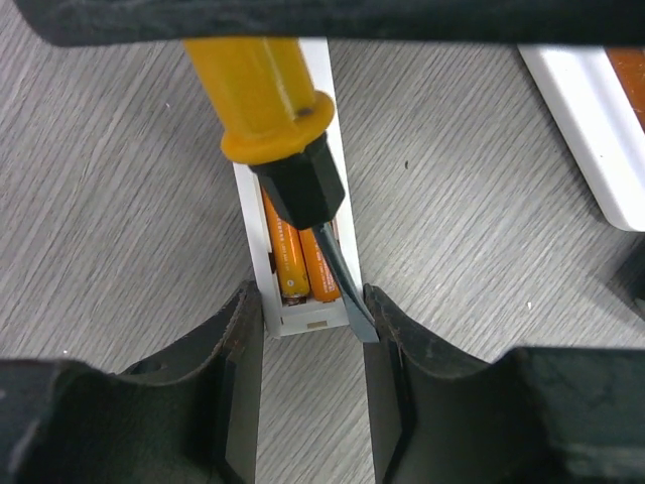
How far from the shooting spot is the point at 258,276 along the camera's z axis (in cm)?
13.5

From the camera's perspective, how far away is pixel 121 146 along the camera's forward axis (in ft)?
0.480

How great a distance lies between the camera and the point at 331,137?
0.129m

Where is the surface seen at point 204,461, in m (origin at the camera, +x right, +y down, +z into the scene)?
(-0.021, 0.038, 0.069)

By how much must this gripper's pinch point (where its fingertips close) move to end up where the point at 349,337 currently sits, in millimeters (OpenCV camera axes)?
(14, 20, 12)

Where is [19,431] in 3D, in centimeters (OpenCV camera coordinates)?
(-2.4, 1.5, 3.1)

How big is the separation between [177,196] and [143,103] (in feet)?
0.117

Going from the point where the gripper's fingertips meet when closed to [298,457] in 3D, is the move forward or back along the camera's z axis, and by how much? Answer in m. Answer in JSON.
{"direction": "forward", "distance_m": 0.020}

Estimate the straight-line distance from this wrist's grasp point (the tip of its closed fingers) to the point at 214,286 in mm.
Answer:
40

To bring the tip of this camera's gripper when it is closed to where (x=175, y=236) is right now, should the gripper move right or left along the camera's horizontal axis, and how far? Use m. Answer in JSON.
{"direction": "left", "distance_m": 0.054}

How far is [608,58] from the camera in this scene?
0.419ft

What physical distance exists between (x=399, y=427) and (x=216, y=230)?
0.105 meters

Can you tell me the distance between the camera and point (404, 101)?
0.484ft

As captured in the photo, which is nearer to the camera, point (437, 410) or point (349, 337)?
point (437, 410)

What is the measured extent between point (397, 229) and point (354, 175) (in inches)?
1.06

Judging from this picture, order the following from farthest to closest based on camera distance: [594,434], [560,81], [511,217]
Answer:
1. [511,217]
2. [560,81]
3. [594,434]

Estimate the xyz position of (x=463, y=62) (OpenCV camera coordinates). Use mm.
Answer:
(52, -68, 146)

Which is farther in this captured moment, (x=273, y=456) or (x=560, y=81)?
(x=273, y=456)

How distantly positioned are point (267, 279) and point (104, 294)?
7.1cm

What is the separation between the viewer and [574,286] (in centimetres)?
16.1

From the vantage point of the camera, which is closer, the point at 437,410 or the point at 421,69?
the point at 437,410

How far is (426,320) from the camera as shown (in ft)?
0.530

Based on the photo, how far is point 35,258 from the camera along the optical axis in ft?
0.497

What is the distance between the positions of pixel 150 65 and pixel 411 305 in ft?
0.440

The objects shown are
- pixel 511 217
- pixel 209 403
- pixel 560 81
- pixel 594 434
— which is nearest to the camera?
pixel 594 434

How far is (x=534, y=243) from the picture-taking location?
15.8 cm

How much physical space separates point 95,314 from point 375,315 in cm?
11.5
